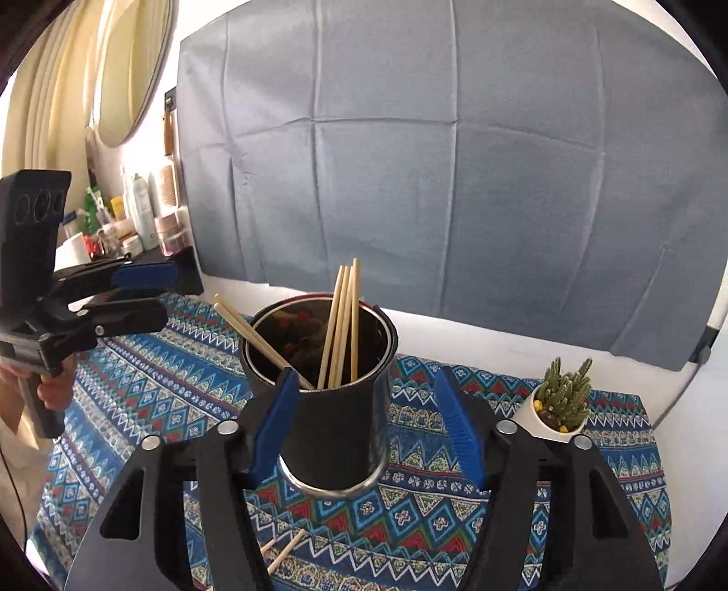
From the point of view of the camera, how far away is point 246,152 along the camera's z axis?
419 mm

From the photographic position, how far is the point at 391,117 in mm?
316

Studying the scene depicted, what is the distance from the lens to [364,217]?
407 millimetres

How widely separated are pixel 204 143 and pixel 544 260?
64.7 centimetres

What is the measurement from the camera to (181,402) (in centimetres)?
30.1

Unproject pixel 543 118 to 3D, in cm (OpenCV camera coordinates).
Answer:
(22.9, -23.4, 24.1)

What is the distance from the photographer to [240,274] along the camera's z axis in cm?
57.7

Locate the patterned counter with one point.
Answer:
[539, 523]

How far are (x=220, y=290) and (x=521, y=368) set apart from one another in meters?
0.673

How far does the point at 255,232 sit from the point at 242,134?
0.194m

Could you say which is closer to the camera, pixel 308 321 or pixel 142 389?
pixel 308 321

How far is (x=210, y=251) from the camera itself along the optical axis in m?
0.583

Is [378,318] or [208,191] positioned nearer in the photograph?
[378,318]

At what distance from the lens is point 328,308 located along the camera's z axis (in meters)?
0.224

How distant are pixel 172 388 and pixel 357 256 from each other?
1.159ft

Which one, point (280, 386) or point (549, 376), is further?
point (549, 376)

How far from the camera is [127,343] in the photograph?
15.15 inches

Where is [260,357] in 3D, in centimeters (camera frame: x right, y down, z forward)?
(-7.2, 3.8, 18.6)
